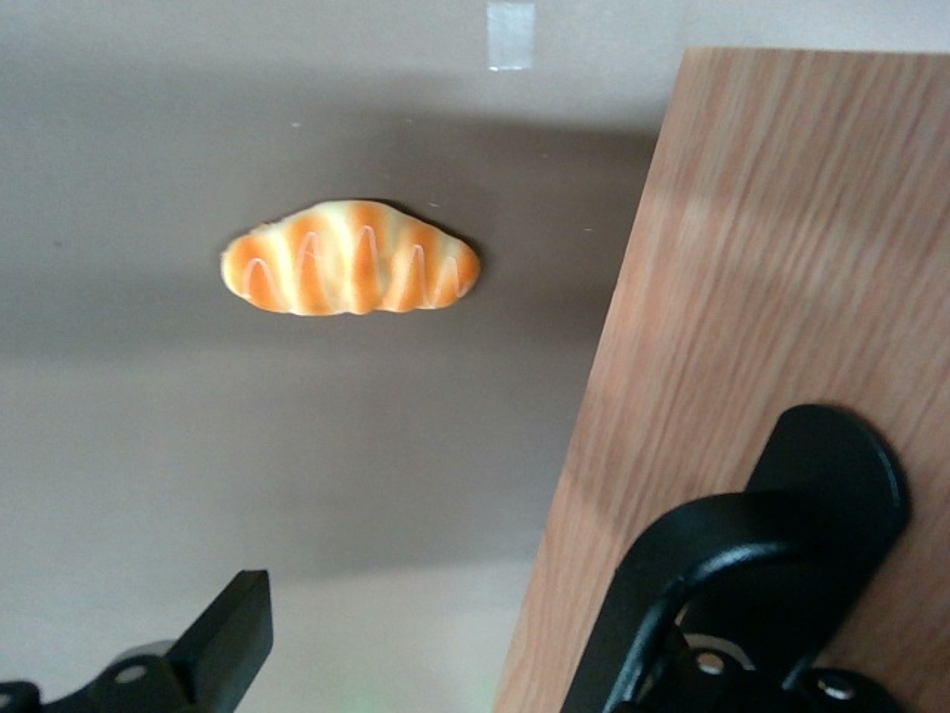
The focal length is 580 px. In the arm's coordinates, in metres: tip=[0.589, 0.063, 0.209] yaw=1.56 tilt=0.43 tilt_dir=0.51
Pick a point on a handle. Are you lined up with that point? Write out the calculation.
Handle: at (839, 462)
Going straight down, the gripper lands at: (382, 298)
Offset right in the image: about 0.071 m
Offset up in the image: about 0.057 m (as if seen from straight overhead; perspective puts the point's pixel below the landing spot)
Image right, in the arm's axes = (cos(yaw), sin(yaw)) = (cos(1.56), sin(1.56)) = (0.011, 1.000)
Image up, in the arm's axes = (-sin(yaw), cos(yaw)) = (-1.000, 0.011)
Move = offset right * image right + offset up * image up = 0.071 * (0.011, 1.000) + 0.057 * (-1.000, 0.011) = (-0.056, 0.072) m
New position = tip + move = (0.589, 0.063) + (-0.056, 0.072) = (0.533, 0.135) m
Distance to move = sqrt((-0.056)^2 + 0.072^2) = 0.091 m
Lined up (within 0.02 m)? 0.091 >= 0.02, so no
